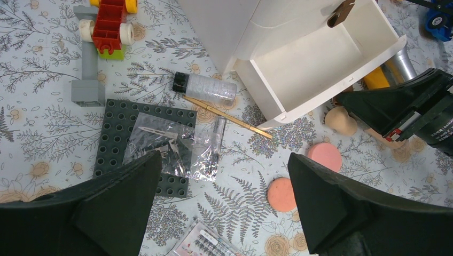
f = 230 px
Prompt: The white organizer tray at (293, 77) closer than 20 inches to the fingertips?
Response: Yep

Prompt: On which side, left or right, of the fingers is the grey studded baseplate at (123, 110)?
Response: Left

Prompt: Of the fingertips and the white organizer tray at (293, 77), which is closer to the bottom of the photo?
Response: The fingertips

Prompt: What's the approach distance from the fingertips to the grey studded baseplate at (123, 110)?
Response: 5.7 inches

